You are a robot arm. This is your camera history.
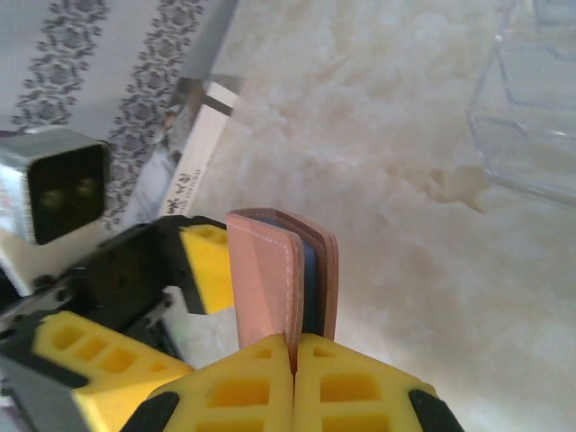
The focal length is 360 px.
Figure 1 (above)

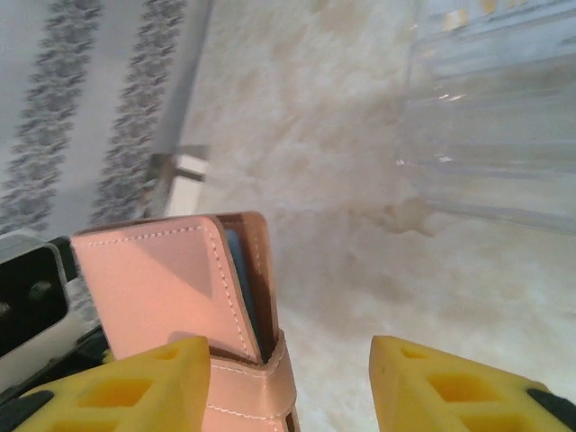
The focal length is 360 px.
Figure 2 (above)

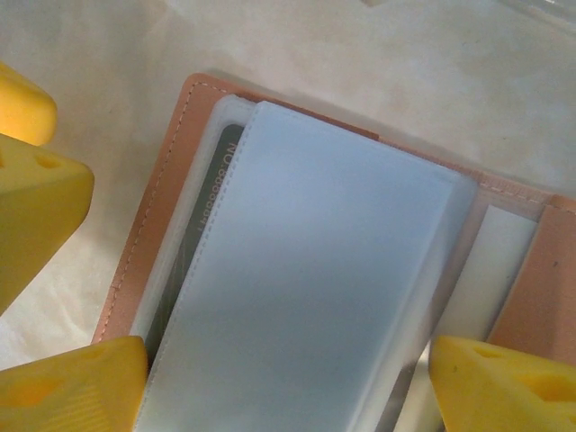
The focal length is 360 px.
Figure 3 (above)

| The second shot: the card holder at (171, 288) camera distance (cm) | 11.2 |
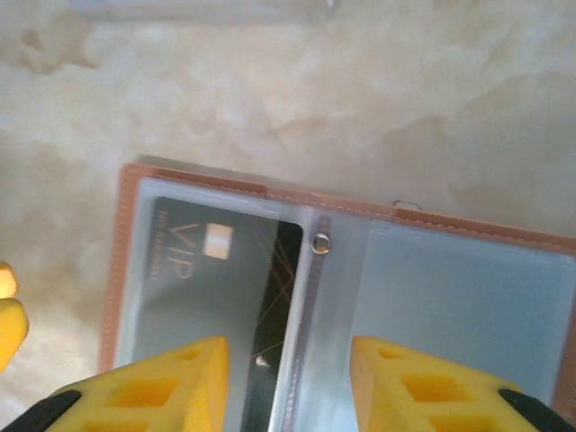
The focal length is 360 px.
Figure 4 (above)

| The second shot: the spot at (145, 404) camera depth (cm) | 6.0 |
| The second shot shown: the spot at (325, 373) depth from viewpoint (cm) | 27.3 |
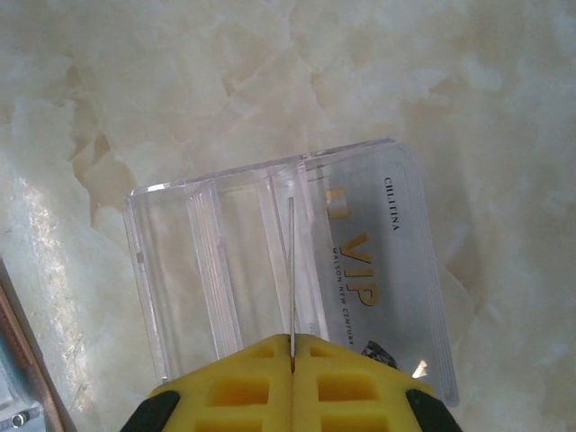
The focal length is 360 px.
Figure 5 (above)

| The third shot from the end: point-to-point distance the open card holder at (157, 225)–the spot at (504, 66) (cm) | 10.7 |
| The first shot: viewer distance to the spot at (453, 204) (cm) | 21.2 |
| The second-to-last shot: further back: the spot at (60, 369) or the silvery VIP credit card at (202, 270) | spot at (60, 369) |
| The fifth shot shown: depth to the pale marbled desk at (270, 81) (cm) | 18.1 |
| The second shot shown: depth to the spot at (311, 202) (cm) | 32.5 |
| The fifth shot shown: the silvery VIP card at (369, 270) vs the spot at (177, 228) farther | spot at (177, 228) |
